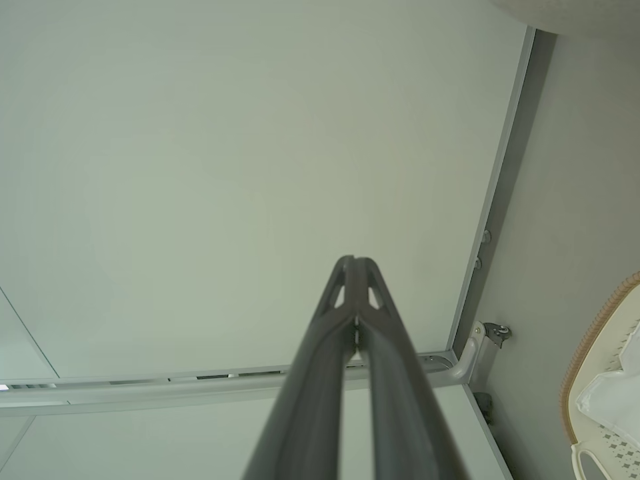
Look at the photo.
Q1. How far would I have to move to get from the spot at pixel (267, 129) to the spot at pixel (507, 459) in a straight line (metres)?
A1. 1.009 m

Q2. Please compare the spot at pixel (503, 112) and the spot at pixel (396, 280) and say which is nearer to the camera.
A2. the spot at pixel (503, 112)

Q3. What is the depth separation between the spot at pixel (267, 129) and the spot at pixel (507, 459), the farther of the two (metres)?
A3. 0.157 m

